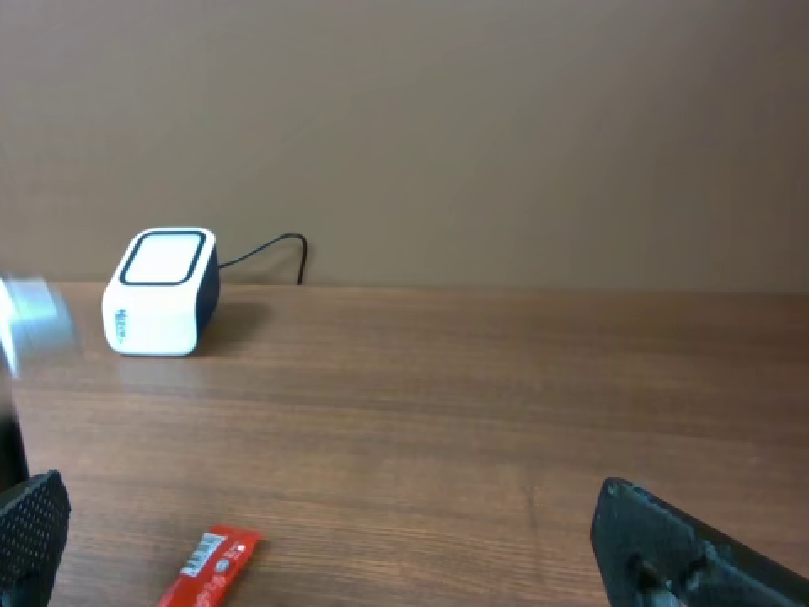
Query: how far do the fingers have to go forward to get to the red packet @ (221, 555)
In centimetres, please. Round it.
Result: 14 cm
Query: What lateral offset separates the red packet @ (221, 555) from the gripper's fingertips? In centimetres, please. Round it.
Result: left by 6 cm
